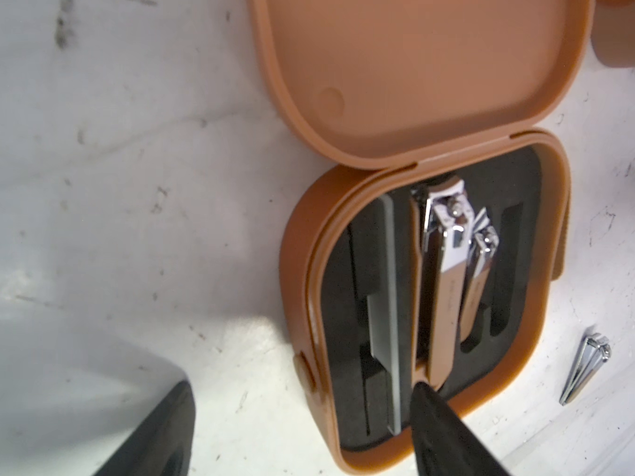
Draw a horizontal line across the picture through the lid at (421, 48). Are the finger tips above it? no
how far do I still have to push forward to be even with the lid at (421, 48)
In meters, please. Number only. 0.034
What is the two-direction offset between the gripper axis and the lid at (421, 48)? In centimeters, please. 3.1 right, 8.9 up
